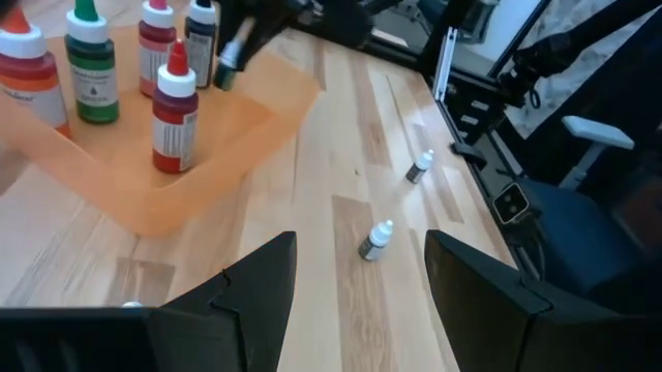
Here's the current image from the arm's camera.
Question: Is the point at (397, 213) at less than 16 centimetres from the camera?
Answer: Nope.

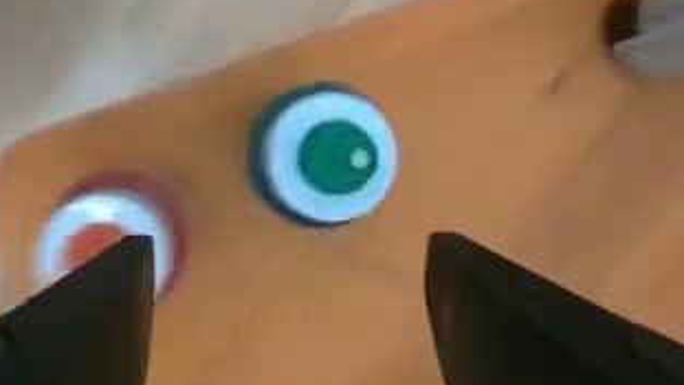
Question: Is the point at (363, 262) at less than 10 centimetres from the camera?
Answer: Nope.

